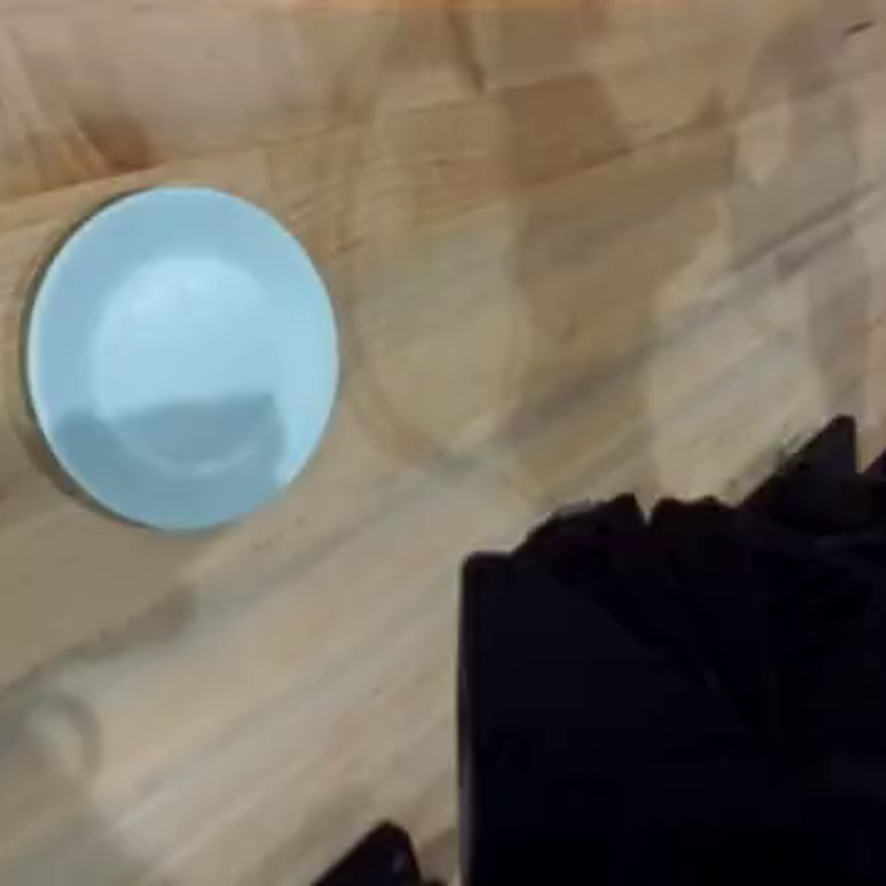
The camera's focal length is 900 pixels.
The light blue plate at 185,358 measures 11.3 cm across.
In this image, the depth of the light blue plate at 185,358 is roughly 30.4 cm.
